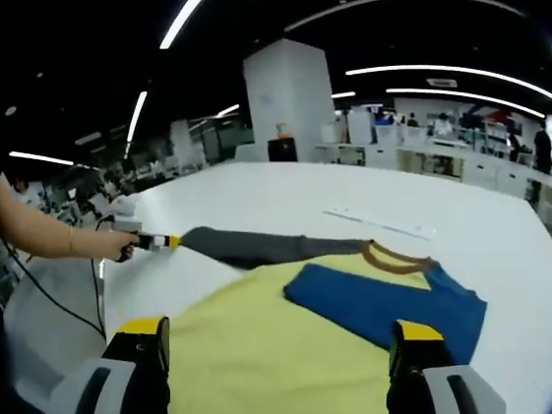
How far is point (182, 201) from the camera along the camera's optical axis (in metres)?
0.900

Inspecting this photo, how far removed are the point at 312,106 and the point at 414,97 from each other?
4181mm

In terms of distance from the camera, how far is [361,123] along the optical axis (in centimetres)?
219.3

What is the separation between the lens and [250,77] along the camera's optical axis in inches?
119.92

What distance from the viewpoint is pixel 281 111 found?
2.852m

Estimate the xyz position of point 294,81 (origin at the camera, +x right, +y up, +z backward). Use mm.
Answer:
(270, 1854, -2651)

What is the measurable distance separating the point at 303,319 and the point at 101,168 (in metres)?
5.513

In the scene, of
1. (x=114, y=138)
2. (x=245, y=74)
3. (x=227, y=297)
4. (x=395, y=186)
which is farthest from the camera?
(x=114, y=138)

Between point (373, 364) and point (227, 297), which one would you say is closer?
point (373, 364)

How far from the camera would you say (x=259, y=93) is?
304.7 cm

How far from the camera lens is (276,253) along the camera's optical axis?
383mm

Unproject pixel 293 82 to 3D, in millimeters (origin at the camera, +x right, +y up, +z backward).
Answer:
(254, 1826, -2639)

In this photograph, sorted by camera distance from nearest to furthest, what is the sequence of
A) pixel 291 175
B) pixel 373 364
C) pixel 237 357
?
pixel 373 364, pixel 237 357, pixel 291 175

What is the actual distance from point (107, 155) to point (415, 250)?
221.98 inches

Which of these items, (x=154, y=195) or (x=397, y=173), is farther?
(x=154, y=195)

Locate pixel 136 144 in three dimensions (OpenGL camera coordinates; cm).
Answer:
(-337.9, 162.0, -410.4)

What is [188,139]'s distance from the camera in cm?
495.5

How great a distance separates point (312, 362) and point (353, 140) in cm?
254.3

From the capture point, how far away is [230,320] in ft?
0.807

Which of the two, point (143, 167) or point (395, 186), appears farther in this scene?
point (143, 167)

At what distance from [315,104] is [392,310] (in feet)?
10.783

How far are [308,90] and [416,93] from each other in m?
4.206

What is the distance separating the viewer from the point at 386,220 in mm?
450
